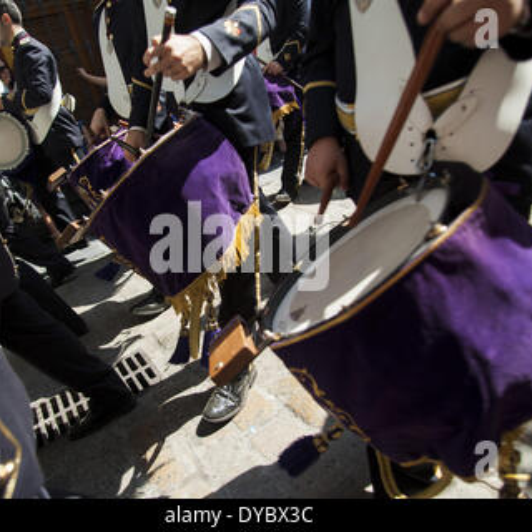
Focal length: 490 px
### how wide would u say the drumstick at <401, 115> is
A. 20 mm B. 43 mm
A

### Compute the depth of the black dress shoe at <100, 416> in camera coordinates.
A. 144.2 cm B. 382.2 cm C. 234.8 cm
A

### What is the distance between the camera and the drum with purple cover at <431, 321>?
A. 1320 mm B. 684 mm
B

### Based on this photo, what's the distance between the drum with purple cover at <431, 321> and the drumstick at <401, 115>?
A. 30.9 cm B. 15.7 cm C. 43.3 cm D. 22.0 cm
A

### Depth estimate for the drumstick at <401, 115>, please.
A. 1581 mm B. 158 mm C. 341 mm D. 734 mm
D

